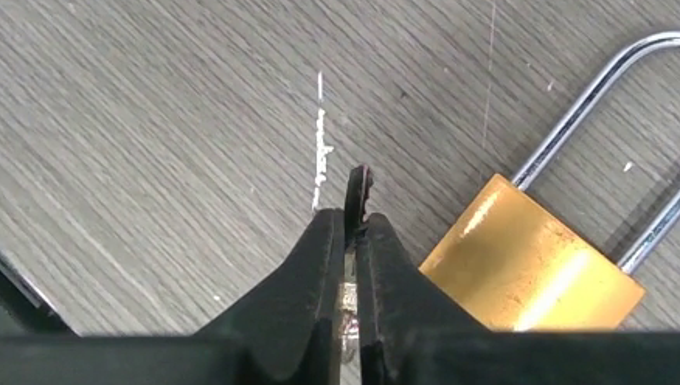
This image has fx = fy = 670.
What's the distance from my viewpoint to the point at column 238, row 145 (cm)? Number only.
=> 22.6
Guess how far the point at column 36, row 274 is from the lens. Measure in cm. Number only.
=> 24.4
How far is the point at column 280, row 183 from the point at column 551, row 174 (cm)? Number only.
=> 8.8
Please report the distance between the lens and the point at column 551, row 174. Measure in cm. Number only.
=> 20.9
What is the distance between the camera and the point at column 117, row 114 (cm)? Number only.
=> 23.2
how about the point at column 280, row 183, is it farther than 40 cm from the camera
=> No.
